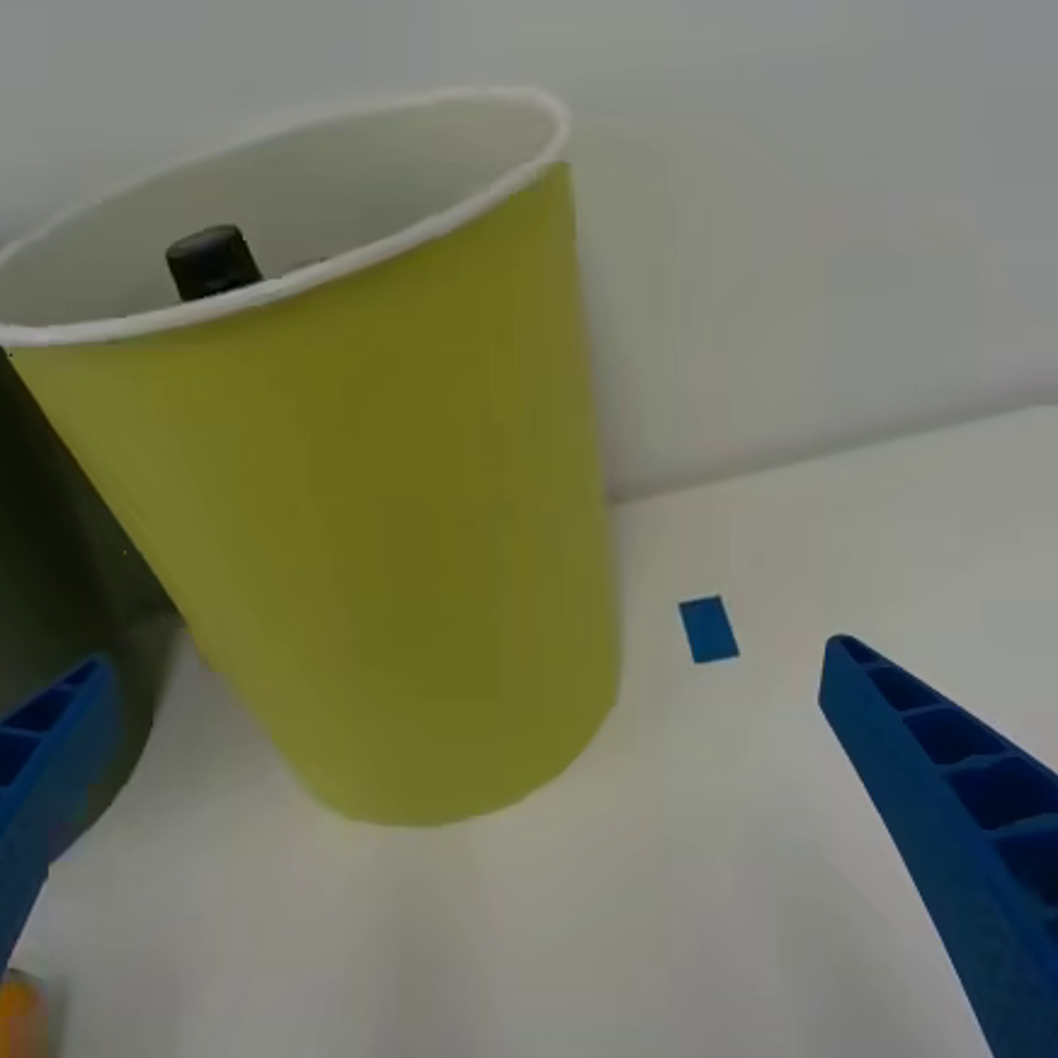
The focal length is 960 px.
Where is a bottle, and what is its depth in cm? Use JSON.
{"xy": [222, 258], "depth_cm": 35.0}
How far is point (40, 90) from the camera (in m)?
0.379
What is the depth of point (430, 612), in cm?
30.3
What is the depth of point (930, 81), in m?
0.403
